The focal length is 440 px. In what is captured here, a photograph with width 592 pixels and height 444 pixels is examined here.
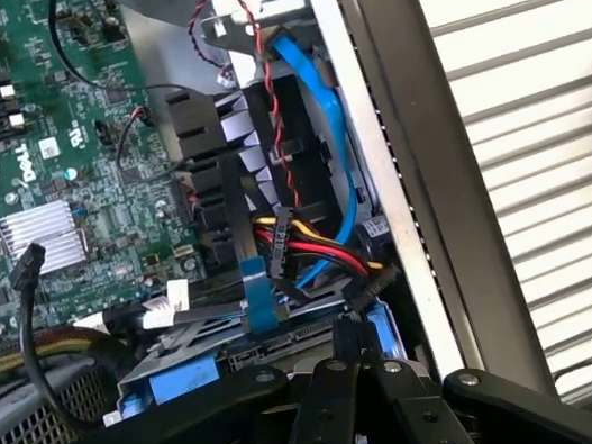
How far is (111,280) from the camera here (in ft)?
1.042

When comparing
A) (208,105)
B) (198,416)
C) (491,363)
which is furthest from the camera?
(208,105)

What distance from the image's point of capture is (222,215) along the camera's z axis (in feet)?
0.812

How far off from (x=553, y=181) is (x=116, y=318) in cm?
35.0

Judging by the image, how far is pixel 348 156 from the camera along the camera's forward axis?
202 mm

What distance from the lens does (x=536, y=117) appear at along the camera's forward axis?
1.189ft

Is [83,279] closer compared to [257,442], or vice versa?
[257,442]

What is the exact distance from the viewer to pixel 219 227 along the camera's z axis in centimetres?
24.9

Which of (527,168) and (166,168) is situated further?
(527,168)

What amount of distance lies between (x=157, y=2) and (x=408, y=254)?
211 millimetres

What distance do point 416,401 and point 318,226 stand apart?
0.154 m

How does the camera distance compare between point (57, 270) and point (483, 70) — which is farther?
point (483, 70)

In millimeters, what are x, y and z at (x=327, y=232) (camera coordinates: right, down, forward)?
(17, 5, 239)

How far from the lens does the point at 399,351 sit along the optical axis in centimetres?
19.1

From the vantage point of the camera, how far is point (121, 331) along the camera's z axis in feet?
0.887

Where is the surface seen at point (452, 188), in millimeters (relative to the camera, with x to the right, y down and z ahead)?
(64, -14, 176)

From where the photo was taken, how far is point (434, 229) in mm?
176

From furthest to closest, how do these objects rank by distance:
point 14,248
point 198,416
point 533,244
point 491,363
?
point 533,244
point 14,248
point 491,363
point 198,416

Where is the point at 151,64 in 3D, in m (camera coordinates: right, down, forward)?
(-0.108, -0.118, 0.334)

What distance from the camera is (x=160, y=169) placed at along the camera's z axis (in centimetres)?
32.2

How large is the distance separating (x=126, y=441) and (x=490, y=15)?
406 mm

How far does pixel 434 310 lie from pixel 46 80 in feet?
1.004

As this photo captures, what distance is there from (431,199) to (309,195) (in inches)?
3.17
